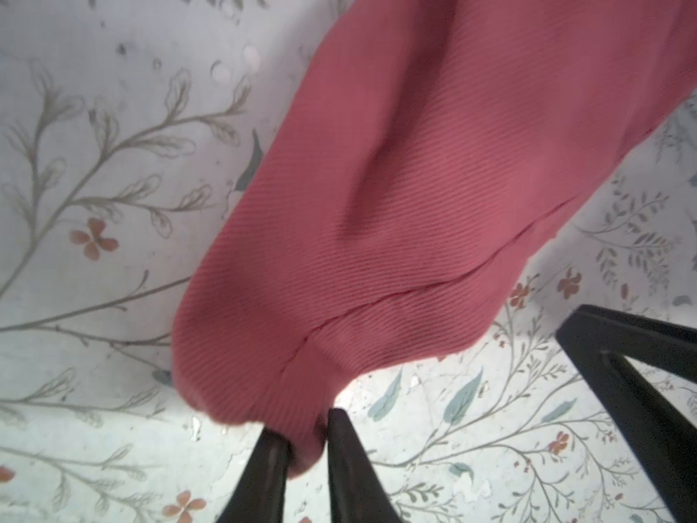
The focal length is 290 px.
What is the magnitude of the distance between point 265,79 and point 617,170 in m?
0.187

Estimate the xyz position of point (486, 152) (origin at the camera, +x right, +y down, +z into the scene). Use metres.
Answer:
(0.043, -0.033, 0.100)

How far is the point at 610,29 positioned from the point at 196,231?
0.166 metres

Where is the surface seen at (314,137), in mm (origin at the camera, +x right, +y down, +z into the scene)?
(-12, -38, 94)

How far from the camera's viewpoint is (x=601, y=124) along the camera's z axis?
0.422 feet

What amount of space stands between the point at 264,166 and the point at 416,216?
5.2 centimetres

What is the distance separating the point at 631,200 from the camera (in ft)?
0.604

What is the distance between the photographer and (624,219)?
0.605 ft

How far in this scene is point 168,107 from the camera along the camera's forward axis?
0.086 meters

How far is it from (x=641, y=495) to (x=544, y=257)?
219 millimetres

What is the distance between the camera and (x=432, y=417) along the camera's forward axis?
15.4cm

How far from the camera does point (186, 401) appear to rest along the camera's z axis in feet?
0.321

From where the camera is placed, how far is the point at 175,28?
0.083 meters

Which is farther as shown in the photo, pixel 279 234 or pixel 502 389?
pixel 502 389

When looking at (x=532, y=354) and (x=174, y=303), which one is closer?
(x=174, y=303)

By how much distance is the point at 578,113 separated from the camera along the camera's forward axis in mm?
120

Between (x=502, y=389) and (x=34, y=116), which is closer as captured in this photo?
(x=34, y=116)
